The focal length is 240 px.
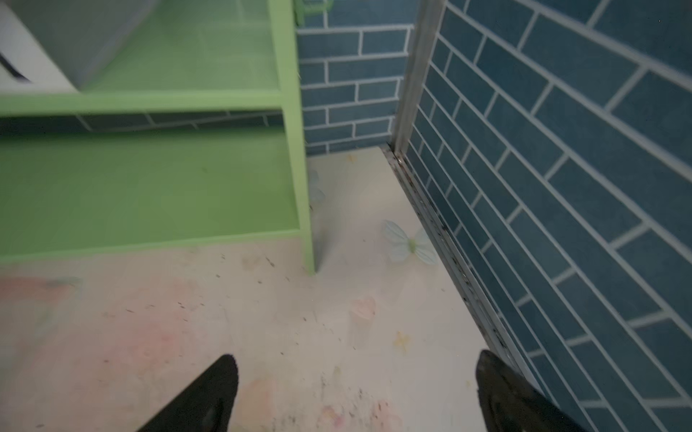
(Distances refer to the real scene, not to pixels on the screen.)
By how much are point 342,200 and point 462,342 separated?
300 mm

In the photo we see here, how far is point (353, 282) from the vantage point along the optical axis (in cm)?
39.0

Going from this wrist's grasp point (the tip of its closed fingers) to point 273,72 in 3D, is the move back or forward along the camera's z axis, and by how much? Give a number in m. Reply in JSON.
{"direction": "forward", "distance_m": 0.079}

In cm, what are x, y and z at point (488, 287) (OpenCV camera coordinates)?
(24.3, 10.1, 43.6)

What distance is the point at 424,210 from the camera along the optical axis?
1.702 feet

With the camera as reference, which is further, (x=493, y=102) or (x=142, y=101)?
(x=493, y=102)

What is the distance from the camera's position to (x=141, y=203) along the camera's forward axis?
0.291 m

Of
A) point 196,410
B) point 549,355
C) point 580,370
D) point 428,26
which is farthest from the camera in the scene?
point 428,26

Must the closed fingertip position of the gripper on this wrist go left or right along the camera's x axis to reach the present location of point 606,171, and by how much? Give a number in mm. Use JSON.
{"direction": "right", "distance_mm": 259}

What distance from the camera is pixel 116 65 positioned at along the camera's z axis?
6.40 inches

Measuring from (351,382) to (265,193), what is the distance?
0.252 m

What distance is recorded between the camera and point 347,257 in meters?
0.414

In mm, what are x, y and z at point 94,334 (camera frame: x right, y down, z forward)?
(-344, 135, 326)

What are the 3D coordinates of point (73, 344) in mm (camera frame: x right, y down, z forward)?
(-364, 144, 318)

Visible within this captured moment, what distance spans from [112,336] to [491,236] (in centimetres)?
57.2

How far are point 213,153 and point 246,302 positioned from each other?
0.208m

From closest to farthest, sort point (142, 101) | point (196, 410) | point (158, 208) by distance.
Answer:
point (196, 410)
point (142, 101)
point (158, 208)

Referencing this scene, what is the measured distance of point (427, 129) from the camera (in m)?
0.512

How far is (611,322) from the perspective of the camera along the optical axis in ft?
0.896

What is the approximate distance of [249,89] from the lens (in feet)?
0.525

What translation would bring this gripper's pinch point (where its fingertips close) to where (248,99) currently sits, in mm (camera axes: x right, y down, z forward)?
(-68, -129, 68)

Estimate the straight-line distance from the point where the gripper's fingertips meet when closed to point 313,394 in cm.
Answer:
26.0

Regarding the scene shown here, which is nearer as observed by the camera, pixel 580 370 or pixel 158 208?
pixel 158 208

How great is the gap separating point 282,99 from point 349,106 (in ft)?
1.293

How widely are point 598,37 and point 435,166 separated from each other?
0.293 metres

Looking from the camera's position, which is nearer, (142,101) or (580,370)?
(142,101)

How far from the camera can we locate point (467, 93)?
1.284 feet
